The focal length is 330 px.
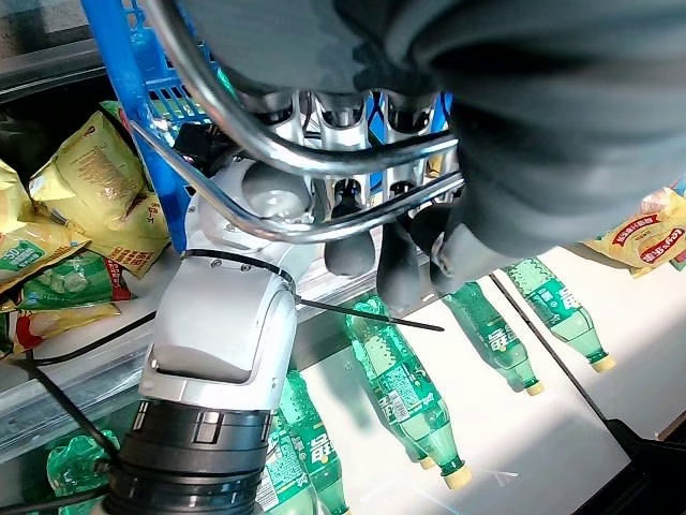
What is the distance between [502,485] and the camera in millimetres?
493

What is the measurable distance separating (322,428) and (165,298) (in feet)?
1.114

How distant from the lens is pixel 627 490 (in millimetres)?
493

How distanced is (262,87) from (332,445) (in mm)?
456

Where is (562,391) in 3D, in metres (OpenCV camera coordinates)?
(0.340, 0.184, 0.541)

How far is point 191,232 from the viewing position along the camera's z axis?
0.208 m

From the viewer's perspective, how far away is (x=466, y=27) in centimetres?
4.7

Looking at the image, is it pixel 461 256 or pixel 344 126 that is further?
pixel 344 126

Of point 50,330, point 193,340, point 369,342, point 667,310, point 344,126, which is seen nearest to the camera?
point 344,126

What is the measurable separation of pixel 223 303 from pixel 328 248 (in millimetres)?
75

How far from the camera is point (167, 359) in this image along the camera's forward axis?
0.610 feet

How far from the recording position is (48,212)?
0.506 meters

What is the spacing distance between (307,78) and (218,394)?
16.1 cm

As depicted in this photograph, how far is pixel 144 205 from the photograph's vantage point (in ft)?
1.752

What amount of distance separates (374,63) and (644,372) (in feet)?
2.342

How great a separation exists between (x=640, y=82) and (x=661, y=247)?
0.694 meters

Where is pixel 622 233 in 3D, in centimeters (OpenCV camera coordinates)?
(44.4, -7.1, 55.1)

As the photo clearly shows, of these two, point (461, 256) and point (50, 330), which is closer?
point (461, 256)

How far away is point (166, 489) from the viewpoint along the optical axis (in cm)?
17.0

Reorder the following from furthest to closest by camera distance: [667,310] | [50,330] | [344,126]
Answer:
[667,310] → [50,330] → [344,126]

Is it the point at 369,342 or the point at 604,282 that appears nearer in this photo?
the point at 369,342

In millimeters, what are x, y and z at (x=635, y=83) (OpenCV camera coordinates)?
(36, -24, 42)

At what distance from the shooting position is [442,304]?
1.855 feet
